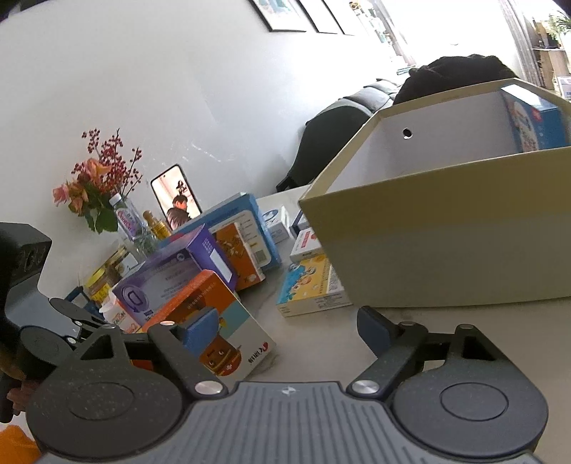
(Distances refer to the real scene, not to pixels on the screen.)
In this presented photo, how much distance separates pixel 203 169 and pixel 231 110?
0.324m

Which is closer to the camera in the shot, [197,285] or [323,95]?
[197,285]

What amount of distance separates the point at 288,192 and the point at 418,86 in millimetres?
645

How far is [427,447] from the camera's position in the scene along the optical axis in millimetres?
32

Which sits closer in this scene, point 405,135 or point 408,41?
point 405,135

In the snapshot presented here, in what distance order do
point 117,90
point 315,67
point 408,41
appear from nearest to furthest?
point 117,90 → point 315,67 → point 408,41

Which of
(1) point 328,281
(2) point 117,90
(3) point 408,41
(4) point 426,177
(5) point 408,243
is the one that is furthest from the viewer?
(3) point 408,41

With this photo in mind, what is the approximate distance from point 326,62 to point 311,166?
1168 mm

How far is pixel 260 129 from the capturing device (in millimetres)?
1133

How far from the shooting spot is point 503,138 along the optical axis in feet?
0.893

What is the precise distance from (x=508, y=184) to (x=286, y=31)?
1883mm

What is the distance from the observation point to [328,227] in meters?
0.185

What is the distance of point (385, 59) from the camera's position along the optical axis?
2889 millimetres

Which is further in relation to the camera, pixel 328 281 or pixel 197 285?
pixel 328 281

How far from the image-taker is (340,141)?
1.122m

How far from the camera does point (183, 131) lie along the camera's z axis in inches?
33.34

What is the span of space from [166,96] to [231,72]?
0.381 meters

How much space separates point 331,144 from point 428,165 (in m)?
0.848

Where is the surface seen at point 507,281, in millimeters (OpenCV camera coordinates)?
(150, 23, 135)

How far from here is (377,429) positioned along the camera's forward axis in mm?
39

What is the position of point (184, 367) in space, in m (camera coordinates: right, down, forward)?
(-0.028, 0.032, 0.063)

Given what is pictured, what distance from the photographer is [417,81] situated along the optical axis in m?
0.736

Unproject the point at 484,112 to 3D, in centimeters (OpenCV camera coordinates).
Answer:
(28.3, -19.5, 26.9)
